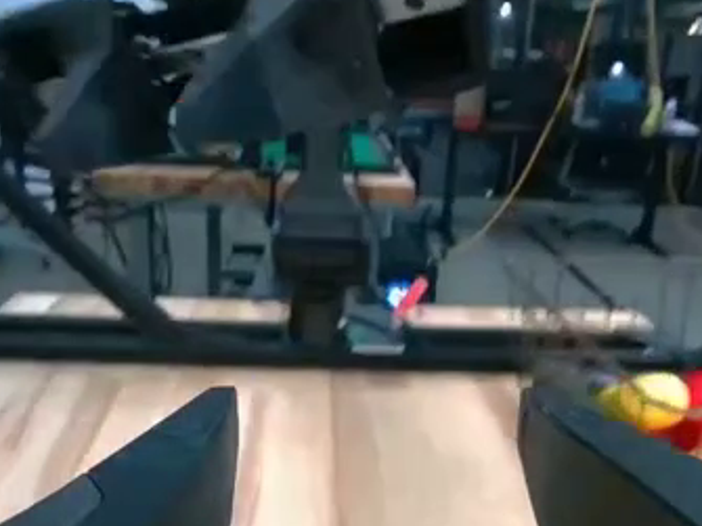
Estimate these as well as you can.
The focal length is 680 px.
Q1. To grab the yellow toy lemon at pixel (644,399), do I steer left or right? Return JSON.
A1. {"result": "right"}

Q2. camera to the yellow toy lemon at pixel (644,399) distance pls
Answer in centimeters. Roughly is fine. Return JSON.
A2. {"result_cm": 47}

